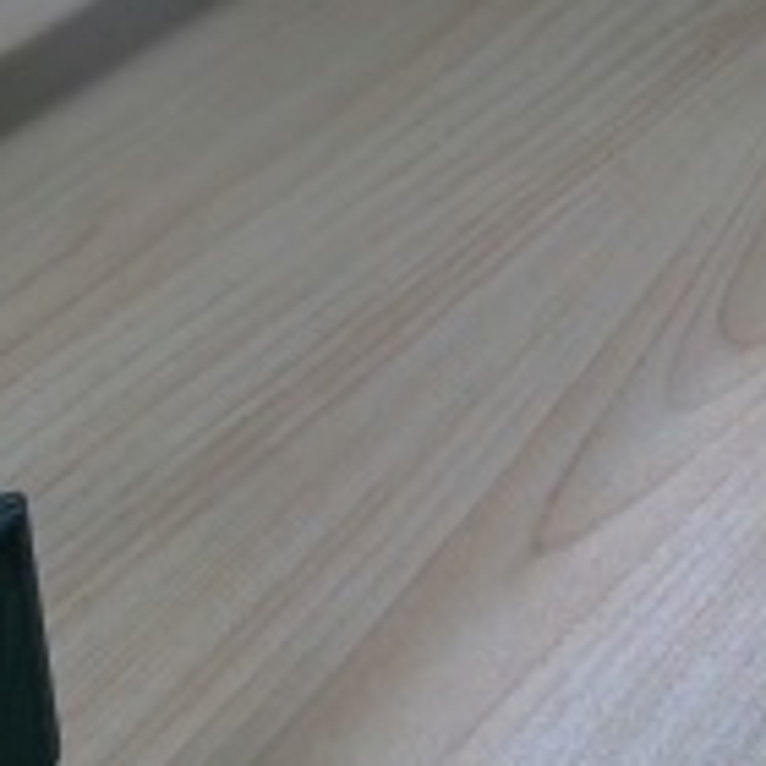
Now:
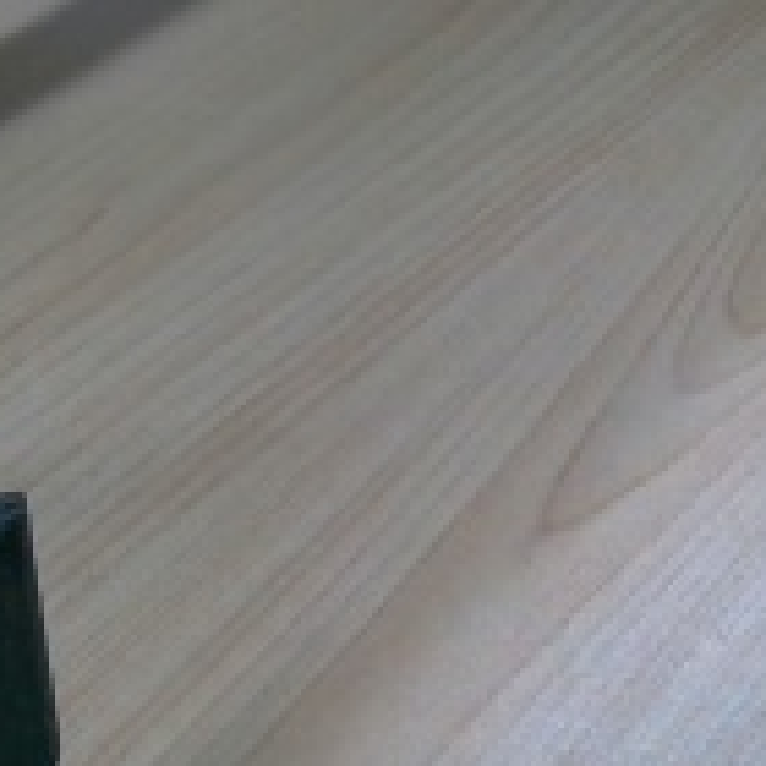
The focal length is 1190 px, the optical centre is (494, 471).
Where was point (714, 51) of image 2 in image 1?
[705, 66]
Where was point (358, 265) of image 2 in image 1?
[350, 282]
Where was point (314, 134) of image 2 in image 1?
[307, 150]
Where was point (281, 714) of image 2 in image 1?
[273, 736]
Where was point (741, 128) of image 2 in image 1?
[733, 143]
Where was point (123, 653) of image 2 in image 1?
[114, 676]
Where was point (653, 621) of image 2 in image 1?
[646, 640]
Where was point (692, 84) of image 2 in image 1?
[684, 99]
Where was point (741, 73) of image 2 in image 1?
[733, 88]
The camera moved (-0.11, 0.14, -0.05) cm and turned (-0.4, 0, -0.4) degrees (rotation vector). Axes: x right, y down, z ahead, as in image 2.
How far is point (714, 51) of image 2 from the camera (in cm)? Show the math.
Match in image 1: (705, 66)
Lens distortion: small
With the camera's turn undone = (705, 66) rotated by (0.4, 0, 0.4) degrees = (708, 58)
Parallax in y = 58 − 51 = 7 px, too small to triangulate
Depth ≈ 23.3 cm
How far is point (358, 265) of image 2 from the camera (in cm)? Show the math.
Match in image 1: (350, 282)
Lens distortion: small
With the camera's turn undone = (350, 282) rotated by (0.4, 0, 0.4) degrees = (351, 272)
Parallax in x = 351 − 358 = -7 px, too small to triangulate
Depth ≈ 20.6 cm
